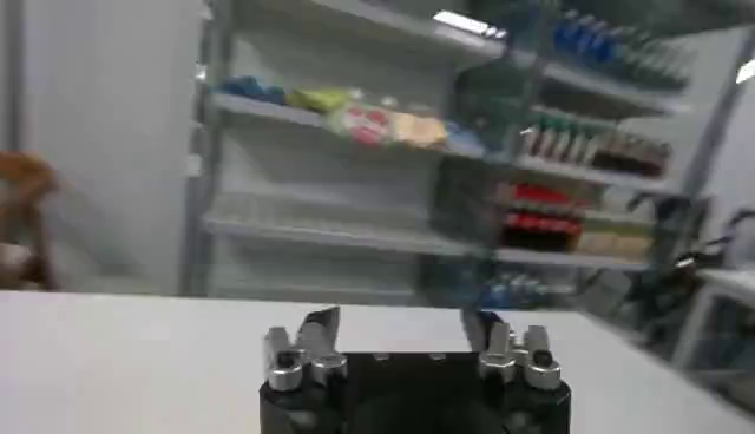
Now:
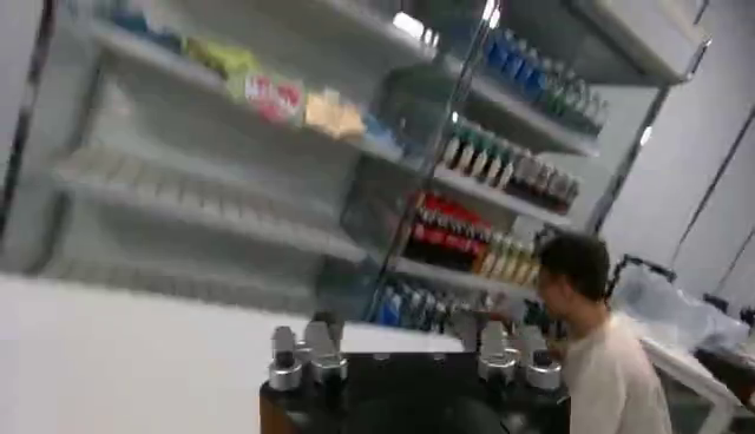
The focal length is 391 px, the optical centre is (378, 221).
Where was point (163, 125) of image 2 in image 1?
[272, 164]
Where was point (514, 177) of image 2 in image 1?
[599, 151]
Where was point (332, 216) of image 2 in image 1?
[424, 218]
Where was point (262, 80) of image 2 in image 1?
[355, 111]
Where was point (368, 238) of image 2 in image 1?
[463, 234]
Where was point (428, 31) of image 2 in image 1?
[491, 29]
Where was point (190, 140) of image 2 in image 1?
[295, 173]
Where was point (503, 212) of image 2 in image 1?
[592, 187]
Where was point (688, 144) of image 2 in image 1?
out of view
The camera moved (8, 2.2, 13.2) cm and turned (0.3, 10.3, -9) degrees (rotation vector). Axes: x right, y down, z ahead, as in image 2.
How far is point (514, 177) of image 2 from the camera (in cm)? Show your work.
Same point in image 1: (599, 151)
Lens distortion: small
Corrected for the turn = (599, 151) rotated by (-0.3, -10.3, 9) degrees = (521, 186)
Disparity in y = 186 - 177 = 9 px, too small to triangulate
Estimated depth ≈ 157.4 cm
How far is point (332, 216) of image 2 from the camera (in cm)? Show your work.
Same point in image 1: (424, 218)
Lens distortion: small
Corrected for the turn = (424, 218) rotated by (-0.3, -10.3, 9) degrees = (353, 222)
Disparity in x = 353 - 332 = 21 px
Pixels from centre = 353 - 378 = -25 px
Depth = (focal length × move right - pixels from centre × move ahead) / disparity = (391 × 8 - (-25) × 13.2) / 21 = (3128 - (-330)) / 21 = 3458 / 21 = 164.7 cm
